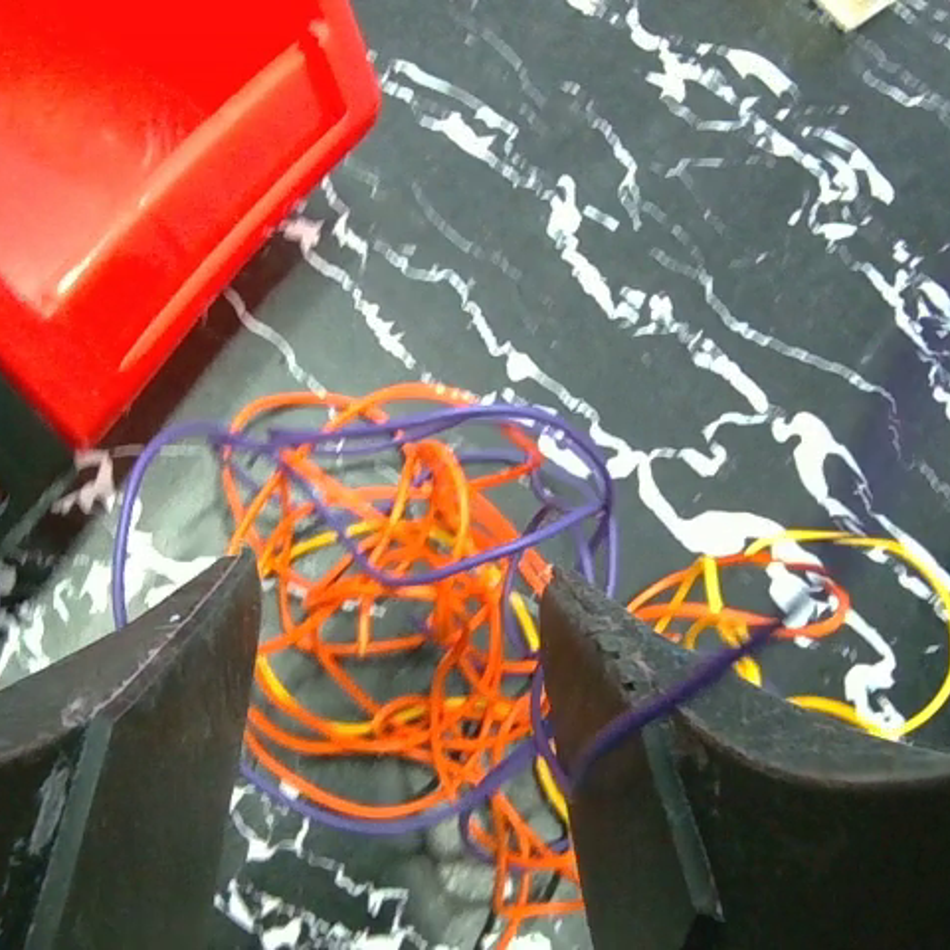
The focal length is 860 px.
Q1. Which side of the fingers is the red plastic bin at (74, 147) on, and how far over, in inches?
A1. left by 3.3

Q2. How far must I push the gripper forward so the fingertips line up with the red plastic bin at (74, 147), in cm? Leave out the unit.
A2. 12.6

